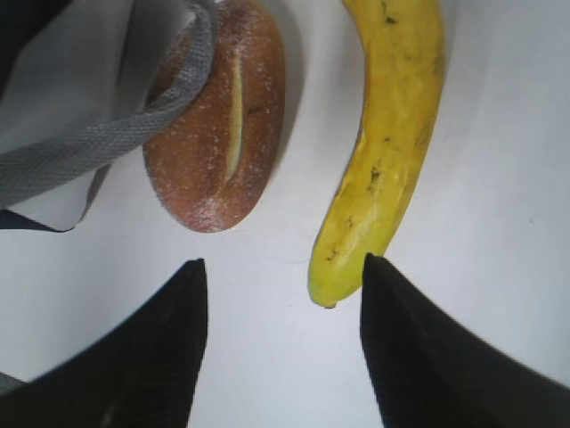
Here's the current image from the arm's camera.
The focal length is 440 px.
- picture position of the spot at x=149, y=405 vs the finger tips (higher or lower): Lower.
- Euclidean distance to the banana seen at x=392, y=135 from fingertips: 124 mm.
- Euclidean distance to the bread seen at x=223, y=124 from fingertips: 115 mm.
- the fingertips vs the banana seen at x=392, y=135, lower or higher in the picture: Lower.
